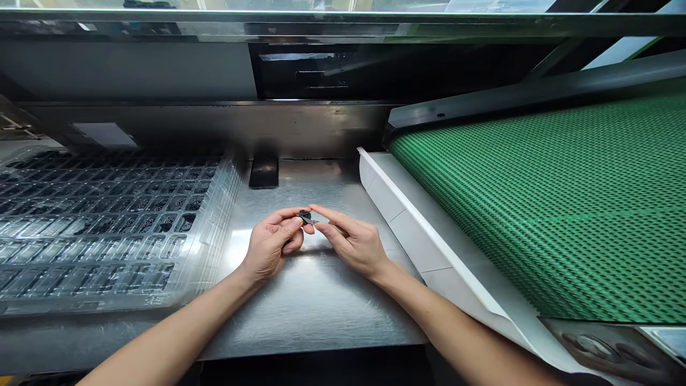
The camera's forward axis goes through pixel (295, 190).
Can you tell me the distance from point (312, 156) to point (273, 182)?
0.19 metres

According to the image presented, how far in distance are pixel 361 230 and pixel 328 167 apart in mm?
348

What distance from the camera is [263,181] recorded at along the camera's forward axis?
476 millimetres

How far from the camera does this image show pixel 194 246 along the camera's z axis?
262mm

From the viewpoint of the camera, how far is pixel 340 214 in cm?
24.5

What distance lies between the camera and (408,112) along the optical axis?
0.38m

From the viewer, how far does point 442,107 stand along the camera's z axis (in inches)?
14.50

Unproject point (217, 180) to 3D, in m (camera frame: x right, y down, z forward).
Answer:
(-0.175, -0.029, 0.376)

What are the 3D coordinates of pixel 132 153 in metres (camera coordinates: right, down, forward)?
(-0.430, -0.129, 0.438)

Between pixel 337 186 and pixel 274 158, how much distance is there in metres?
0.25

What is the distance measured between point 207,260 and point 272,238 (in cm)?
13.9

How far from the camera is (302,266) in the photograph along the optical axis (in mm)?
309

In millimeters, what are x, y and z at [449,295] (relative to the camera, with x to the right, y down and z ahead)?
(221, 200, 238)

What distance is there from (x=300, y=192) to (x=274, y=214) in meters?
0.19

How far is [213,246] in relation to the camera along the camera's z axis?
0.969 ft

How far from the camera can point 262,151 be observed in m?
0.56

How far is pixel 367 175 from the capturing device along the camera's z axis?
0.42 meters
